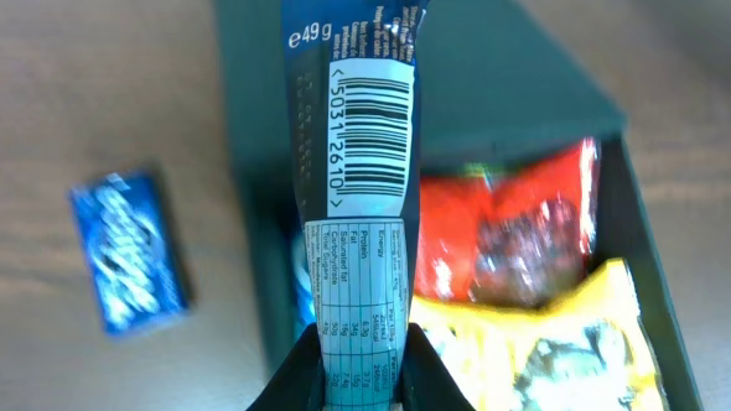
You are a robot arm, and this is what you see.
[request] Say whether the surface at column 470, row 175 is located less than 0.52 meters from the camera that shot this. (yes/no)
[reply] yes
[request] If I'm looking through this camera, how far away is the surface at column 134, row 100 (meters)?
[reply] It's 0.234 meters away.
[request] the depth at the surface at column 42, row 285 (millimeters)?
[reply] It's roughly 205 millimeters from the lens.
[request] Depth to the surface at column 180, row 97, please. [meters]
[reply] Roughly 0.240 meters from the viewpoint.
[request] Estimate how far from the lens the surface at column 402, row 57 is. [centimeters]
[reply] The depth is 7.9 centimeters.
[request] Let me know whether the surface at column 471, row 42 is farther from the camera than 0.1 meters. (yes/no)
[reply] yes
